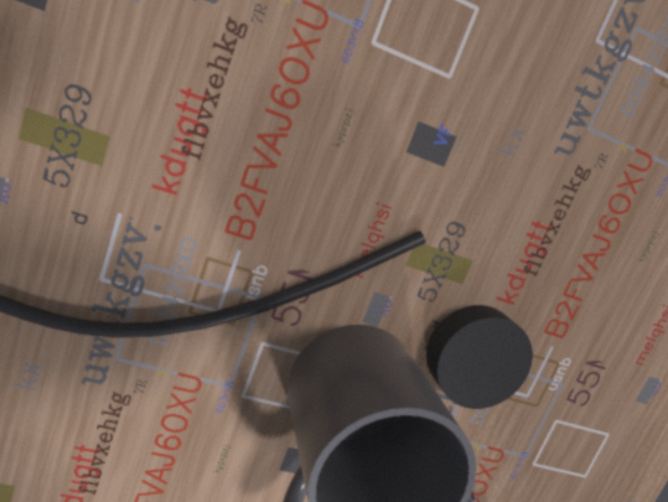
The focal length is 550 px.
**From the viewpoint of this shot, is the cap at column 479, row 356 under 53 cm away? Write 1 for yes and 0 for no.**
1

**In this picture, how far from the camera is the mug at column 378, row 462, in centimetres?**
approx. 27.0 cm

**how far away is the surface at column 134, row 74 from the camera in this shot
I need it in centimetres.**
approx. 22.7 cm

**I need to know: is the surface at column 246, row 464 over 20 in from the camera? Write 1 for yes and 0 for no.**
0

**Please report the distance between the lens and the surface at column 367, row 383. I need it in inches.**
approx. 8.7 in

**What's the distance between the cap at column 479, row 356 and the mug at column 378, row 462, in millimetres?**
approx. 72 mm

